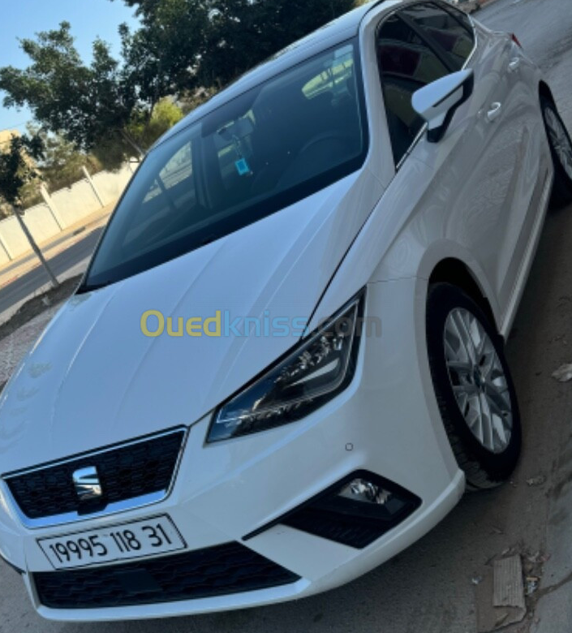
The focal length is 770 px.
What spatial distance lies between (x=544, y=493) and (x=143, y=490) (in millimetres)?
1458

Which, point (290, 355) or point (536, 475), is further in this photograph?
point (536, 475)

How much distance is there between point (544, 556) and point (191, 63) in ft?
71.3

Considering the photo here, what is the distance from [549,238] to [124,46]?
725 inches

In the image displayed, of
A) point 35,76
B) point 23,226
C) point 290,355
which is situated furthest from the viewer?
point 35,76

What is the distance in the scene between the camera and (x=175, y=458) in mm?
2248

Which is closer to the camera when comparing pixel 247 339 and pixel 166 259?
pixel 247 339

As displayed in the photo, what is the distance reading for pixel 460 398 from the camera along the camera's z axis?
267 centimetres

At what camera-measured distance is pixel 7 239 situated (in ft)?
141

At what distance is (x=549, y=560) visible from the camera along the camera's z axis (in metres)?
2.47

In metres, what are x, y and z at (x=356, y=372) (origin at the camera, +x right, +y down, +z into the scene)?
(0.21, 0.16, 2.25)

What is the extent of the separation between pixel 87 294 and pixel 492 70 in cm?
254

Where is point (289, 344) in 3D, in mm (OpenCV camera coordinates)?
(9, 83, 2268)

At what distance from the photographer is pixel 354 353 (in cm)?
227

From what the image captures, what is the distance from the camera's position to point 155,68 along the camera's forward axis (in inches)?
834

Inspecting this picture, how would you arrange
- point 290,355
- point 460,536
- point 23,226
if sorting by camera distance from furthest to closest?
point 23,226
point 460,536
point 290,355

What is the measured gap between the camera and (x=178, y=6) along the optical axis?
74.7 ft

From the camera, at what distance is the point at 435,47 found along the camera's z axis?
13.4 ft

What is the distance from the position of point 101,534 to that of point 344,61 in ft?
7.69

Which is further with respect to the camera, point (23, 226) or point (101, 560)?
point (23, 226)

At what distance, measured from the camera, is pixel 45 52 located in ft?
63.1

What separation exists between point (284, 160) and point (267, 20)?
21837 millimetres

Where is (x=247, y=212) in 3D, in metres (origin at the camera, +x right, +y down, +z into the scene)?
(-0.16, -0.43, 3.15)
